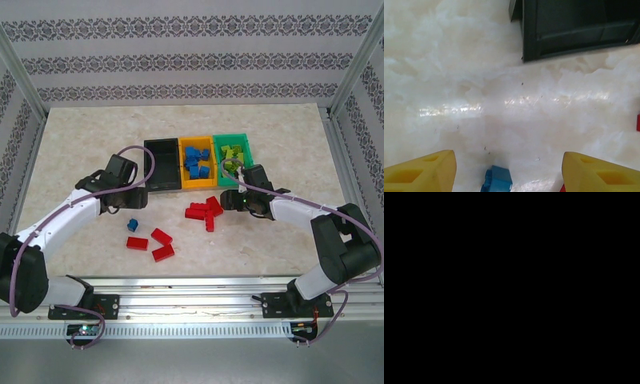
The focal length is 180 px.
Guess how far the table located at (433,75) is from the lens. Give it in m.
0.185 meters.
At what distance from the camera does the point at (465,185) appear? Give it in m.
0.186 meters.
Report the point-to-point distance between the point at (520,144) and the table located at (433,75). Give it in m.
0.117 meters.
Report the depth value at the point at (488,5). Give it in m.
0.192 meters.
what depth is the point at (568,130) at
Give it in m.
0.201 meters.
